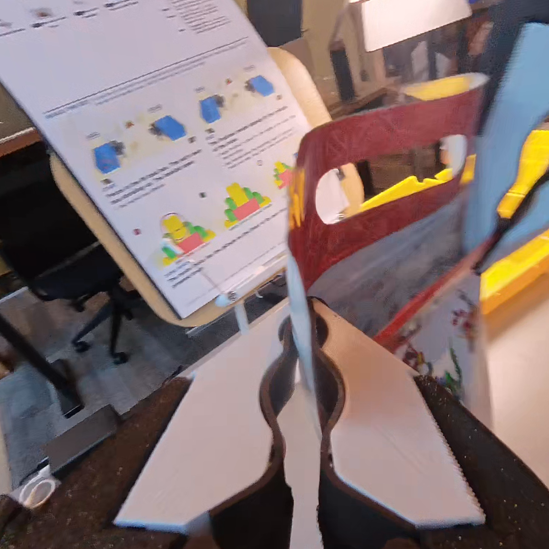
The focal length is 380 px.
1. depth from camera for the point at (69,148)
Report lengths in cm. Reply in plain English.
Seen from the camera, the point at (69,148) lies at a depth of 43.2 centimeters.
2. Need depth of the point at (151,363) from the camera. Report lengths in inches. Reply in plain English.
The point at (151,363) appears at a camera distance of 76.2 inches.
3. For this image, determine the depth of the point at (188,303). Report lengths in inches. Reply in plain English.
The depth of the point at (188,303) is 17.8 inches.
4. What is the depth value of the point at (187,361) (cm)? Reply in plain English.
The estimated depth of the point at (187,361) from the camera is 184.5 centimeters.
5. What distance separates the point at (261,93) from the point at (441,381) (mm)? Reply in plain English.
A string stretched from the point at (261,93) to the point at (441,381) would measure 437 millimeters.
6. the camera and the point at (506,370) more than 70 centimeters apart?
No.
